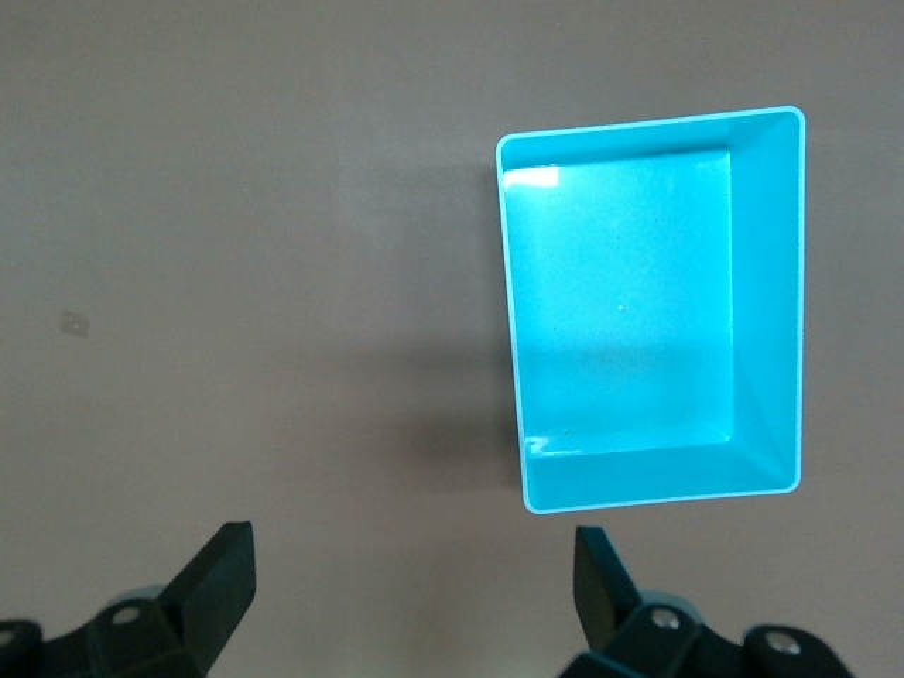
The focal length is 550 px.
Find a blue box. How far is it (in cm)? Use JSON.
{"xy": [654, 233], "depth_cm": 53.7}
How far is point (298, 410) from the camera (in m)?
0.574
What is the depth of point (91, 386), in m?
0.575
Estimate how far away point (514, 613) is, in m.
0.604
